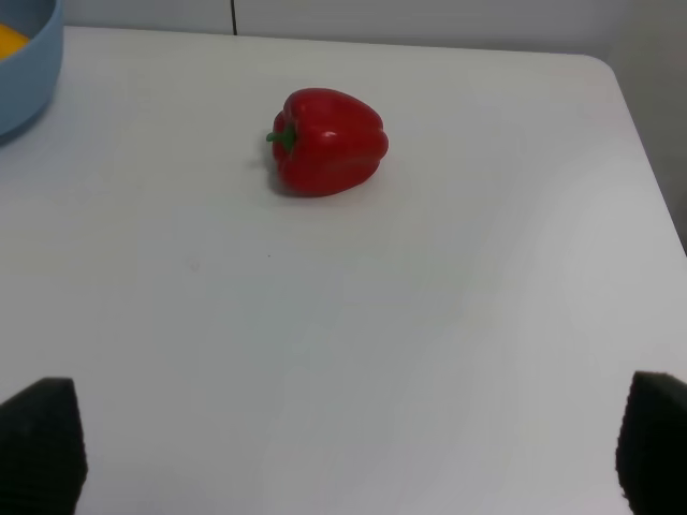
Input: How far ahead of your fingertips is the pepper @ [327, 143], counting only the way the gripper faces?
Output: Roughly 38.6 cm ahead of the tips.
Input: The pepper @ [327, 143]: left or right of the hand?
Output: Confirmed: left.
